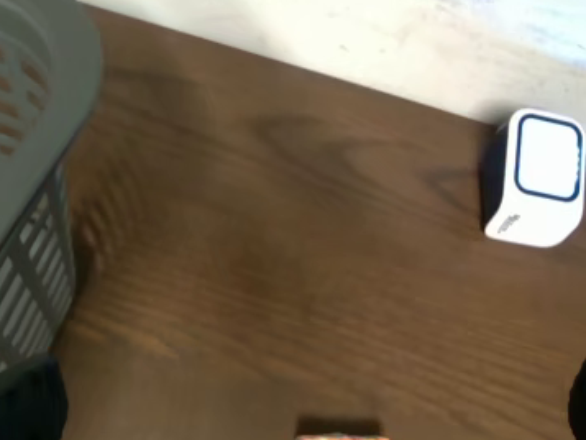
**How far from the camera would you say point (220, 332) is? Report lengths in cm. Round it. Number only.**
47

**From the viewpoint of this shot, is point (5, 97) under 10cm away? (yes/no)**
No.

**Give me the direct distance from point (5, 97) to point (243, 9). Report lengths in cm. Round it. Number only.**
33

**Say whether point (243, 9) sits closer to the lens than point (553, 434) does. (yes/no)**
No.

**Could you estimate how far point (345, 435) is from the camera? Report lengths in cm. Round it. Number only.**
45

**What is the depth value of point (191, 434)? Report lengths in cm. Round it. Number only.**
43

